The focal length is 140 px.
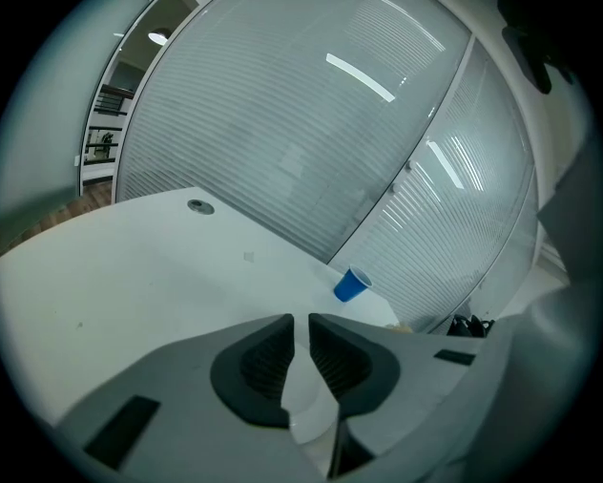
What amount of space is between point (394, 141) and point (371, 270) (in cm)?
47.3

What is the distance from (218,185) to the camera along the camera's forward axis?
0.413 m

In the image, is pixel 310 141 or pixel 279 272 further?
pixel 310 141

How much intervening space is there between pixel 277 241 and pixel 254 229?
6.9cm

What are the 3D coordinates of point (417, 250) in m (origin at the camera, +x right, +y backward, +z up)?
(0.482, -0.505, -0.039)

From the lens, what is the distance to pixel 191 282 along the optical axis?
0.156m

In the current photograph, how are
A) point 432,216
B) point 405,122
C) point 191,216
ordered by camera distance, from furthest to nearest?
point 432,216 → point 405,122 → point 191,216

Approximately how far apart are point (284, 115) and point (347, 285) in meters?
0.491

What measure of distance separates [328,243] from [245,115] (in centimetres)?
49.2

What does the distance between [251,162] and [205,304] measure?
400mm

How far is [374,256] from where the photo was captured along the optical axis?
1.695 ft

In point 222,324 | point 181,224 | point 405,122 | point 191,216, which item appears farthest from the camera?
point 405,122

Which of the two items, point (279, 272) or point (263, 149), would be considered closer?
point (279, 272)

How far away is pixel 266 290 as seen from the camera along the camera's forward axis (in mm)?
227

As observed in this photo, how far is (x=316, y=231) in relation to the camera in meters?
0.478

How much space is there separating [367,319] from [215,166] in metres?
0.631

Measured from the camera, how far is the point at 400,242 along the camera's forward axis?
49.2 centimetres

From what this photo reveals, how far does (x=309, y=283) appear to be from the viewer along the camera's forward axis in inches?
12.49

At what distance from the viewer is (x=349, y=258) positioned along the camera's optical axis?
52.0 cm

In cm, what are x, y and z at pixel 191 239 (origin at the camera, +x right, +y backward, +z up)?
(-18.7, -20.9, 0.4)

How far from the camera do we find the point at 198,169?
0.388 meters

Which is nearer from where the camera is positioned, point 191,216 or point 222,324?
point 222,324

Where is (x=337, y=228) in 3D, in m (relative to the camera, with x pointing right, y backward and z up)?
(0.120, -0.474, 0.043)
